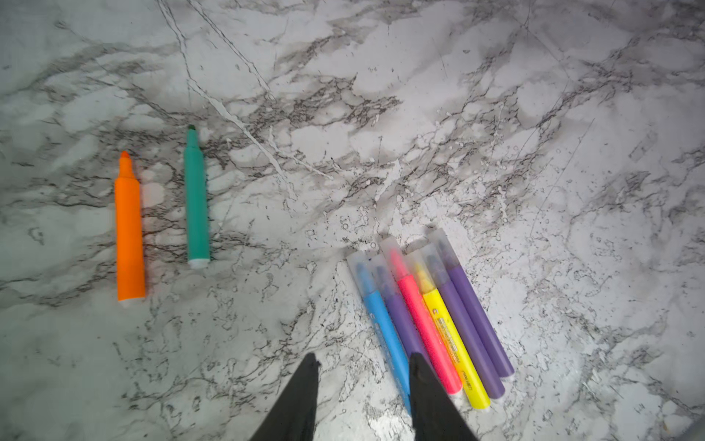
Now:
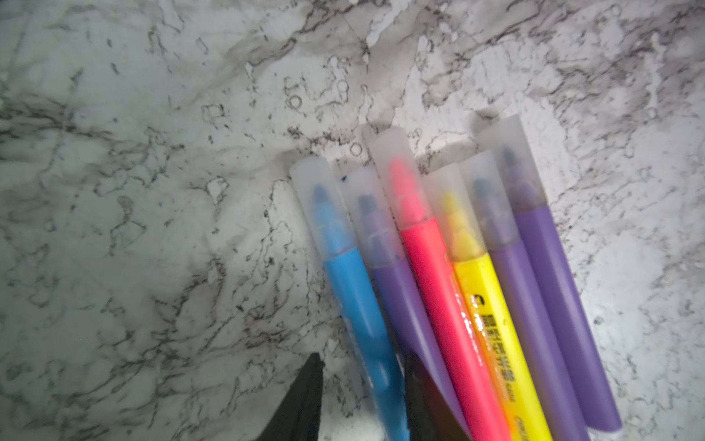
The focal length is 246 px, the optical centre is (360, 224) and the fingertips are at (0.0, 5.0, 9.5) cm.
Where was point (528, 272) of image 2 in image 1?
[456, 296]
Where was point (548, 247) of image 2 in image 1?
[464, 284]
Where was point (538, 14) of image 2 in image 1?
[447, 182]
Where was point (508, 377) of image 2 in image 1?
[454, 349]
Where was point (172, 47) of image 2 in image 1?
[292, 207]
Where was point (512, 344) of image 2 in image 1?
[453, 332]
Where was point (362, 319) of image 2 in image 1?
[384, 326]
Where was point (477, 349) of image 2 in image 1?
[438, 336]
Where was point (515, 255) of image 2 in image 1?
[449, 289]
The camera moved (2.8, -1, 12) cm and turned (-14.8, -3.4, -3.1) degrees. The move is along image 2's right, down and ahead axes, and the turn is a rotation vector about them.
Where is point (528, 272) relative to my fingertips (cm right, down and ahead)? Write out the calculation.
Match in image 1: (456, 296)
Lens distortion: small
Without the rotation = (456, 296) rotated by (14.8, 3.4, 3.1) degrees = (466, 237)
Parallax in x = 466 - 528 = -62 px
Pixels from centre = 466 - 360 = 106 px
Depth = (focal length · move right - pixels from centre · move ahead) / parallax = (246 · 2.8 - 106 · 12) / (-62) = (688.8 - 1272) / (-62) = -583.2 / (-62) = 9.4 cm
Right of the camera = (x - centre x) · depth / focal length = (528 - 360) · 9.4 / 246 = 6.4 cm
Down from the camera = (y - centre y) · depth / focal length = (272 - 224) · 9.4 / 246 = 1.8 cm
Offset = (right, down, depth) - fingertips = (6.4, 1.8, 9.4) - (0.0, 5.0, 9.5) = (6.4, -3.2, -0.1) cm
Between the fingers? no
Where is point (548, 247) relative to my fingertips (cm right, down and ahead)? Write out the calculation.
Match in image 1: (464, 284)
Lens distortion: small
Without the rotation = (464, 284) rotated by (14.8, 3.4, 3.1) degrees = (476, 226)
Parallax in x = 476 - 548 = -72 px
Pixels from centre = 476 - 360 = 116 px
Depth = (focal length · move right - pixels from centre · move ahead) / parallax = (246 · 2.8 - 116 · 12) / (-72) = (688.8 - 1392) / (-72) = -703.2 / (-72) = 9.8 cm
Right of the camera = (x - centre x) · depth / focal length = (548 - 360) · 9.8 / 246 = 7.5 cm
Down from the camera = (y - centre y) · depth / focal length = (247 - 224) · 9.8 / 246 = 0.9 cm
Offset = (right, down, depth) - fingertips = (7.5, 0.9, 9.8) - (0.0, 5.0, 9.5) = (7.5, -4.1, 0.3) cm
Between the fingers? no
